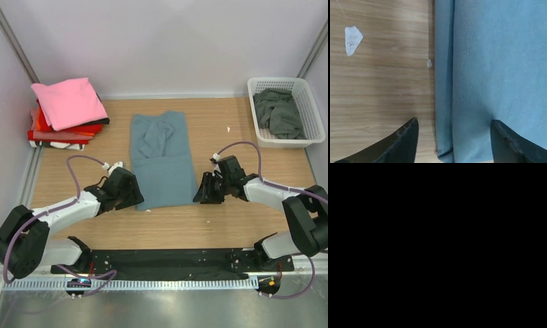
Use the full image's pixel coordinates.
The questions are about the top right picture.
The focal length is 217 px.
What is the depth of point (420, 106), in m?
0.149
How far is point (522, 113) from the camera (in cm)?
16.4
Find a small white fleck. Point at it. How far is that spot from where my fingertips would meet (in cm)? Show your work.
Where the fingertips would meet: at (455, 124), depth: about 14.9 cm
Small white fleck: at (352, 38), depth: about 11.9 cm
Forward = object depth - fingertip depth = 11.9 - 14.9 = -3.0 cm
Right of the fingertips: about -5.7 cm
Down from the fingertips: about -5.1 cm
Distance = sqrt(forward^2 + right^2 + down^2) = sqrt((-3.0)^2 + (-5.7)^2 + (-5.1)^2) = 8.2 cm
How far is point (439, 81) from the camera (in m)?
0.142
